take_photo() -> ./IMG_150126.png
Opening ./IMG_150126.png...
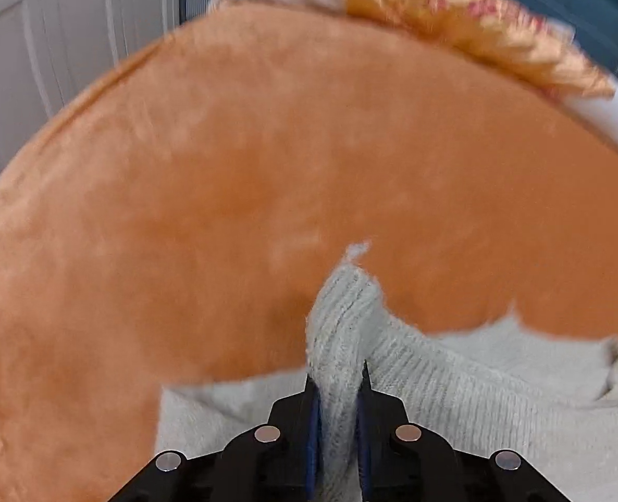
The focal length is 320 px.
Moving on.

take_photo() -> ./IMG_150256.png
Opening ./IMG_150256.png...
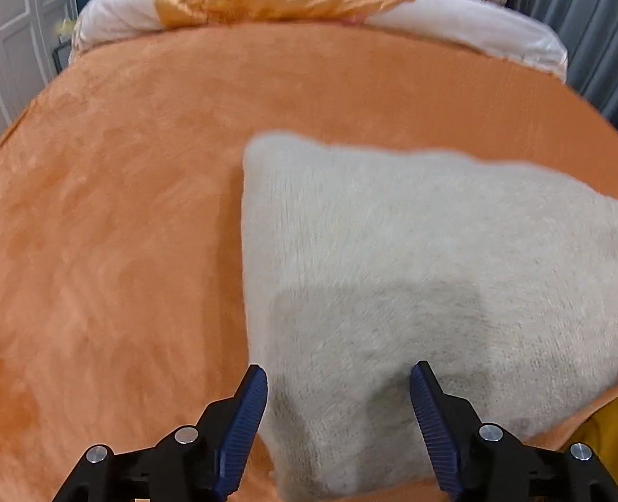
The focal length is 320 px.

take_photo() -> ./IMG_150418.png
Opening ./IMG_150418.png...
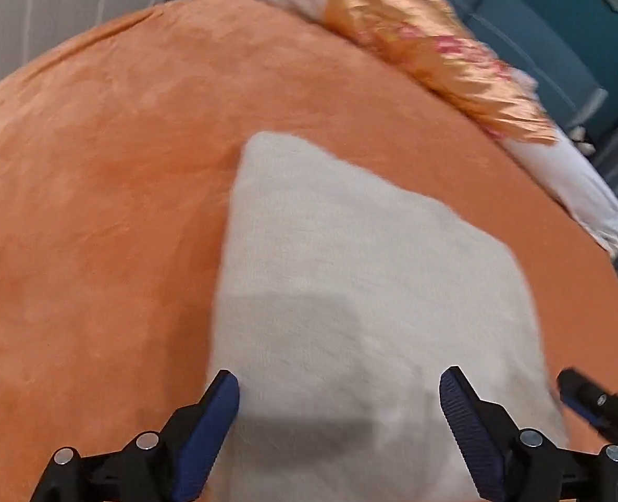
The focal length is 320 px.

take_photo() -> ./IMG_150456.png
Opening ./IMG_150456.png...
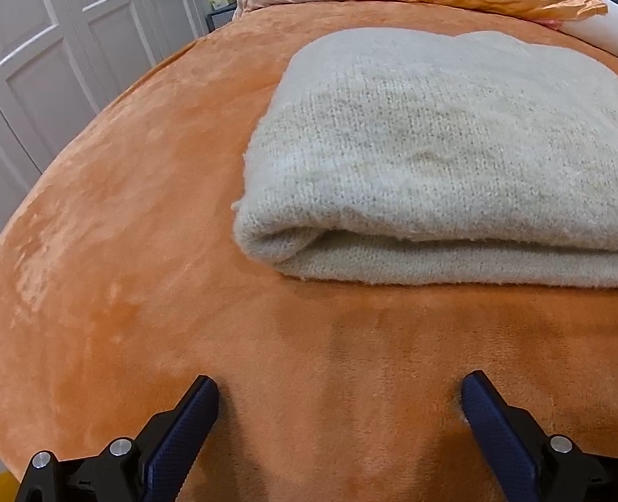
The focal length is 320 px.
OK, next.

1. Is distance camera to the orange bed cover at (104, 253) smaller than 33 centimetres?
yes
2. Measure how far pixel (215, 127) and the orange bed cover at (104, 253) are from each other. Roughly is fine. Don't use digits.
thirteen centimetres
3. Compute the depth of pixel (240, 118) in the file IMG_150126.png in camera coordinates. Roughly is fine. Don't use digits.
twenty-nine centimetres
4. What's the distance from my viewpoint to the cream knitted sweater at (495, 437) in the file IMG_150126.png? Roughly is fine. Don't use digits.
thirteen centimetres
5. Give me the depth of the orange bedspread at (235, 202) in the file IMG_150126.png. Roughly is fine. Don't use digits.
twenty-three centimetres
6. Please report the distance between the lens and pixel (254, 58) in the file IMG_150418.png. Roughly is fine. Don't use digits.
forty-two centimetres
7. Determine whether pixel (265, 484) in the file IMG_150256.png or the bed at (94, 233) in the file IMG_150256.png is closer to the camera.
pixel (265, 484) in the file IMG_150256.png
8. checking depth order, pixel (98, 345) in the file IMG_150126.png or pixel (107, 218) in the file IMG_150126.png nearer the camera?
pixel (98, 345) in the file IMG_150126.png
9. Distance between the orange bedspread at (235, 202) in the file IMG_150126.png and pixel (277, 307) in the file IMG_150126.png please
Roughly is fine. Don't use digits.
nine centimetres
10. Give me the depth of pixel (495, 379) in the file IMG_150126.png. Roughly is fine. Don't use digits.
fifteen centimetres
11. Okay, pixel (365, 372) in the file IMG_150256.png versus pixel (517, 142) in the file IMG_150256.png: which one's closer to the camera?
pixel (365, 372) in the file IMG_150256.png
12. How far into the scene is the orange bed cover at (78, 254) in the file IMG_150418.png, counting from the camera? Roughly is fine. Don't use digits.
seventeen centimetres
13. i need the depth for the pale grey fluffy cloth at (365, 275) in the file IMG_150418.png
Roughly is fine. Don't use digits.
nineteen centimetres
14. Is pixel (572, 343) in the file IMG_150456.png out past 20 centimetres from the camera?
no
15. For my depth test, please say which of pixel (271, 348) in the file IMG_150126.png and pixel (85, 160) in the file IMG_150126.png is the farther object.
pixel (85, 160) in the file IMG_150126.png
